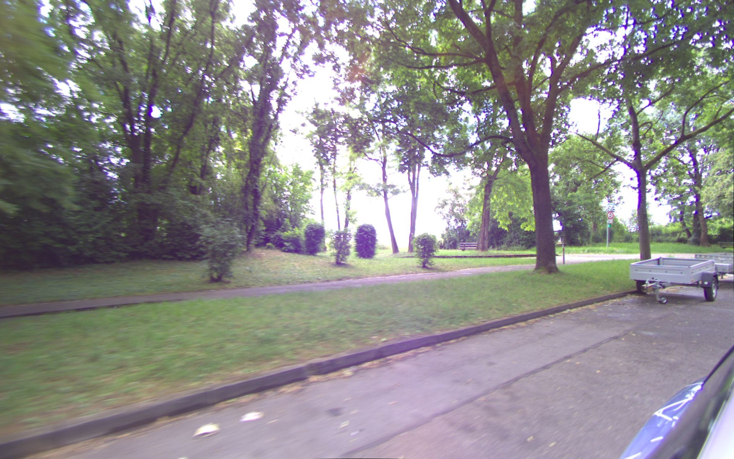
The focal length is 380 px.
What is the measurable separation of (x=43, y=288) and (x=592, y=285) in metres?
13.0

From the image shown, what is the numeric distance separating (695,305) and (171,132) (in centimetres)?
1564

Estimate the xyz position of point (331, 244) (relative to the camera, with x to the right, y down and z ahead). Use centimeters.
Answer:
(-132, 82, 1614)

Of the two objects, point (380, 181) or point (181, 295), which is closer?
point (181, 295)

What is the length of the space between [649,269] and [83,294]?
12904mm

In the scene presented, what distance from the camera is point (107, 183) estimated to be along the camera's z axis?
39.3 feet

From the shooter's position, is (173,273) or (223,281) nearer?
(223,281)

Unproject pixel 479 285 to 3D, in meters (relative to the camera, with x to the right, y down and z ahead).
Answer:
(2.71, 1.34, 8.77)

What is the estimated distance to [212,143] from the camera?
685 inches

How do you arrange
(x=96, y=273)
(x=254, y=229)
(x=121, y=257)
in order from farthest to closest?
(x=254, y=229), (x=121, y=257), (x=96, y=273)

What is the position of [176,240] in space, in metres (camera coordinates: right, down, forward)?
(-6.70, 0.51, 13.68)

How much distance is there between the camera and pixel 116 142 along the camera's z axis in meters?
15.0

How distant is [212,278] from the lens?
1089 centimetres

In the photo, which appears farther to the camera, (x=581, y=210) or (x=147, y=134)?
(x=581, y=210)

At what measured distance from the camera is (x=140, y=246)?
13.0 m

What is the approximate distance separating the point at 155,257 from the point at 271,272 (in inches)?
174

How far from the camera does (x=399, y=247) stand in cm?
3637

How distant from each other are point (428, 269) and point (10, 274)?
13.1 meters

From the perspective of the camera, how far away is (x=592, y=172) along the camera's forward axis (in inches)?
760

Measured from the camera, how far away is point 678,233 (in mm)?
41949

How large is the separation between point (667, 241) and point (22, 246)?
47.1 m

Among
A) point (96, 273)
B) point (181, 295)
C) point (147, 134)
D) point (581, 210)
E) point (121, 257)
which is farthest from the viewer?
point (581, 210)

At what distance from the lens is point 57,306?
7284mm
